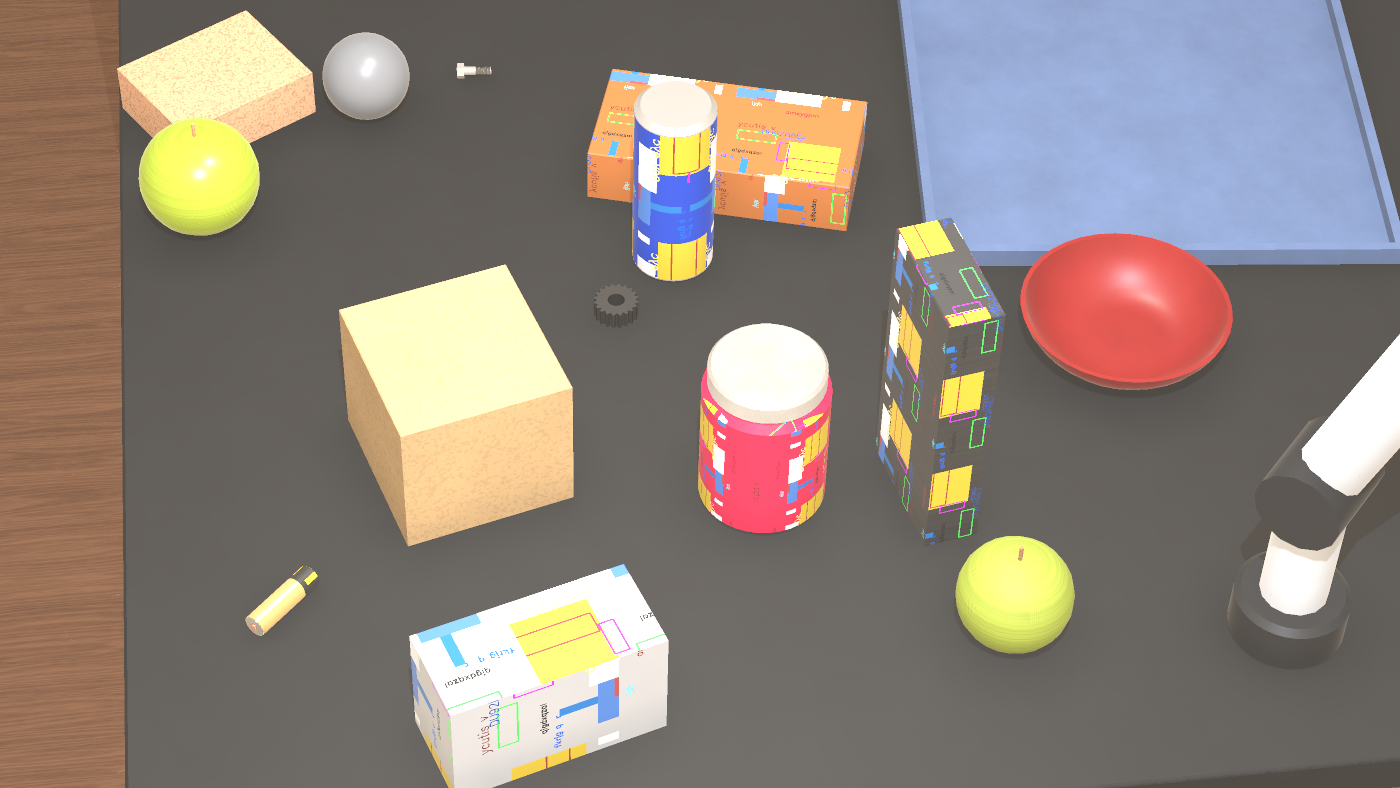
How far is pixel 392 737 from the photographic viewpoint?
5.867 ft

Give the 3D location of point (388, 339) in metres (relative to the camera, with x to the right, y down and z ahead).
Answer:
(-0.186, -0.033, 1.870)

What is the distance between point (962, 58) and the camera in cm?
220.9

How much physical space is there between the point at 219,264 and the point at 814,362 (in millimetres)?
440

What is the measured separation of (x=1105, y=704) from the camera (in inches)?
71.52

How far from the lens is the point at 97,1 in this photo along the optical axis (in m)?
3.586

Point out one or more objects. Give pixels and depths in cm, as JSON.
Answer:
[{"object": "bolt", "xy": [471, 70], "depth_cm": 218.2}]

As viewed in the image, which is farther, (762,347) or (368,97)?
(368,97)

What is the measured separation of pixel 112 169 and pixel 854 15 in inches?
53.93

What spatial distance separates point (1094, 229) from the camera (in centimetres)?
209.0

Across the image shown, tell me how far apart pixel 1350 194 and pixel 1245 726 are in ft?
1.541

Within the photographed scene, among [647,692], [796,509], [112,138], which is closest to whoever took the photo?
[647,692]

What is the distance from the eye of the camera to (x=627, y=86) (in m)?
2.124

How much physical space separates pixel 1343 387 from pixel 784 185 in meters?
0.386

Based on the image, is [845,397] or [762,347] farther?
[845,397]

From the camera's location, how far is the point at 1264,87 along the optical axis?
86.41 inches

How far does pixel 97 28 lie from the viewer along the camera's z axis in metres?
3.553

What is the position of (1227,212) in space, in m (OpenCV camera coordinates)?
(0.355, -0.122, 2.105)
